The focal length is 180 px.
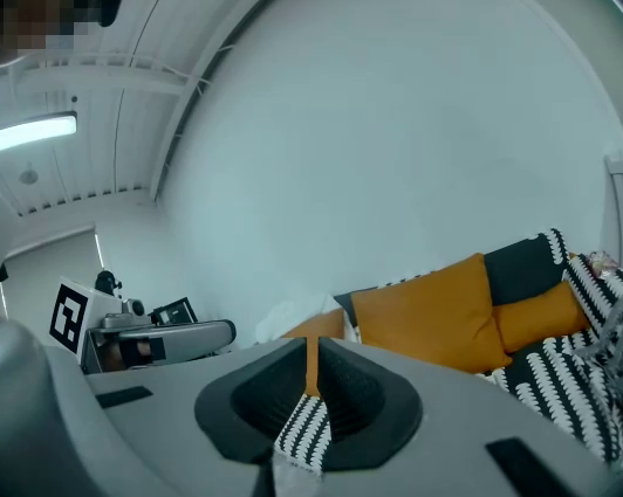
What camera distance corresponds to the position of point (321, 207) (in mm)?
853

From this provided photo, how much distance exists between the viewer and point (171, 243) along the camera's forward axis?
2215 mm

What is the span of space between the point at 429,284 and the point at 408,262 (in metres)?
0.175

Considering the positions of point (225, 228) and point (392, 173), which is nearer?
point (392, 173)

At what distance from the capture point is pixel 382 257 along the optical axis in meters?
0.745

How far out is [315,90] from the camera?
2.314 ft

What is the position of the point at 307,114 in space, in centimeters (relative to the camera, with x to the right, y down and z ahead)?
(-2.0, -67.6, 76.4)

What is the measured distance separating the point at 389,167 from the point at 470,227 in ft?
1.268

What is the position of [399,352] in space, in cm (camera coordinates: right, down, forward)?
(29.9, 35.1, 50.8)

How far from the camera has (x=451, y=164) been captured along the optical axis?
0.511 m

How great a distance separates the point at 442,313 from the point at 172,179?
272.5 centimetres

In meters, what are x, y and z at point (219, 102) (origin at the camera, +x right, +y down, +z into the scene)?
(-0.727, -1.167, 1.076)

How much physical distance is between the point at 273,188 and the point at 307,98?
521 mm

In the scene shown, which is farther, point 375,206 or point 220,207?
point 220,207

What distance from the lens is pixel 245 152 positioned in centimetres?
104.7

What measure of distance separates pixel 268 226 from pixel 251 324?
955 mm

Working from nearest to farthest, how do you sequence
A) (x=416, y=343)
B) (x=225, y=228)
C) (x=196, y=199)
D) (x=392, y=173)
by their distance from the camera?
(x=416, y=343) → (x=392, y=173) → (x=225, y=228) → (x=196, y=199)

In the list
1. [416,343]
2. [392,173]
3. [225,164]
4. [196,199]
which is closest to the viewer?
[416,343]

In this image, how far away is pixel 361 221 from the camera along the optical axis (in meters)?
0.763

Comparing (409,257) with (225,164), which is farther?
(225,164)

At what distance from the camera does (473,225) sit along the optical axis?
512 mm

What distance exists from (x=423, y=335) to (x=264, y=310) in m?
1.117

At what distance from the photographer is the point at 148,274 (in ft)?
6.154
